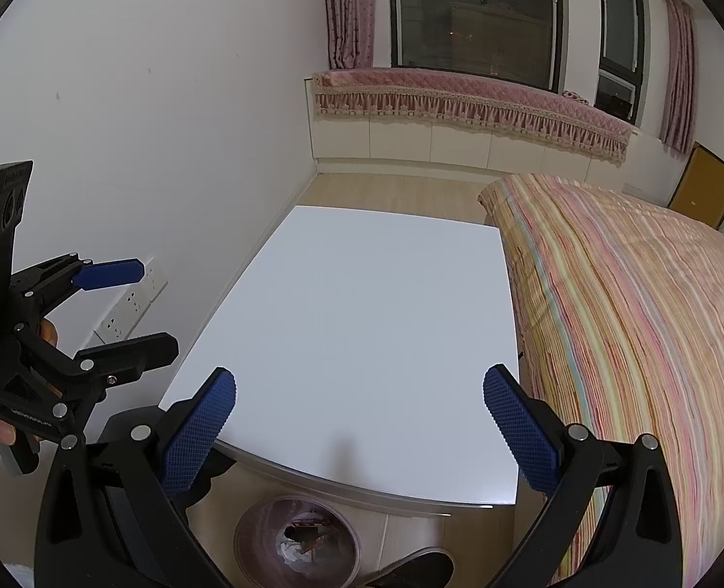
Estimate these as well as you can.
<question>Based on this photo, what's the distance between the surface at (442, 482) and the surface at (417, 227)? Give it in centimetres. A rough figure will do.</question>
<answer>35 centimeters</answer>
<question>Estimate how far from the lens the surface at (320, 125) is. Give it in centimetres. A rough figure will do.</question>
<answer>151 centimeters</answer>
<question>Please report the distance between the lens and the surface at (238, 371). Give it in centimetres. A rough figure will do.</question>
<answer>28 centimeters</answer>
<question>Let me know the depth of the surface at (254, 39). Give it in centimetres. A rough figure will do.</question>
<answer>78 centimeters</answer>
<question>What distance is the surface at (442, 482) from the camera at? Give it in centimetres. A rough figure will do.</question>
<answer>20 centimeters</answer>
<question>Work out whether the surface at (114, 411) or the surface at (472, 370) is the more distant one.</question>
<answer>the surface at (114, 411)</answer>
<question>From the camera, how far is the surface at (417, 227)? Give it in centimetres. A rough figure will do.</question>
<answer>44 centimeters</answer>
